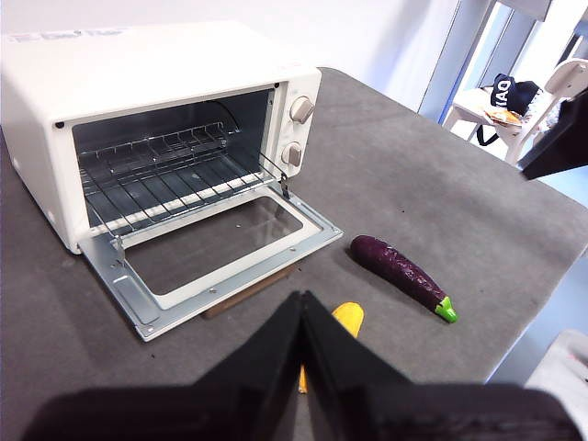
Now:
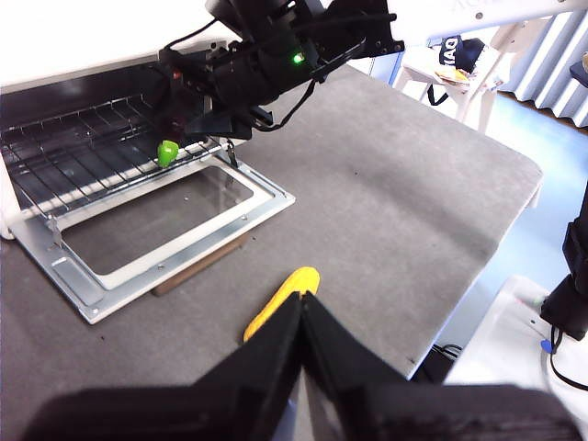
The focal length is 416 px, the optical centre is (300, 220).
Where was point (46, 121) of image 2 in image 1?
[118, 147]
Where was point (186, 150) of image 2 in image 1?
[242, 179]
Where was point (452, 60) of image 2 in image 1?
[504, 101]
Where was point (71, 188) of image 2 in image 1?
[136, 210]
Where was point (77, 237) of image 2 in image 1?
[138, 257]
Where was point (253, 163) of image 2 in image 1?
[303, 196]
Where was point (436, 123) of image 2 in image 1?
[487, 165]
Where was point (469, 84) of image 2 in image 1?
[522, 127]
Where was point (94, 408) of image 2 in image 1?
on the gripper
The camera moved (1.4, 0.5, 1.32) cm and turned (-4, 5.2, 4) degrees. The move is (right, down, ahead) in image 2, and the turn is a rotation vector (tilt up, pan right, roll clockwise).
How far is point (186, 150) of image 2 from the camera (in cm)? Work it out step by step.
Same point in image 1: (242, 179)
Lens distortion: small
Corrected for the turn = (242, 179) rotated by (4, -5.2, -4) degrees = (198, 154)
Disparity in x = 198 - 186 = 12 px
Pixels from centre = 198 - 300 = -102 px
Depth = (focal length × move right - pixels from centre × move ahead) / disparity = (416 × 1.4 - (-102) × 1.32) / 12 = (582.4 - (-134.64)) / 12 = 717.04 / 12 = 59.8 cm
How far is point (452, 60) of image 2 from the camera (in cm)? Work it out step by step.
Same point in image 1: (504, 101)
Lens distortion: small
Corrected for the turn = (504, 101) rotated by (4, -5.2, -4) degrees = (454, 62)
Disparity in x = 454 - 452 = 2 px, too small to triangulate
Estimated depth ≈ 198.9 cm
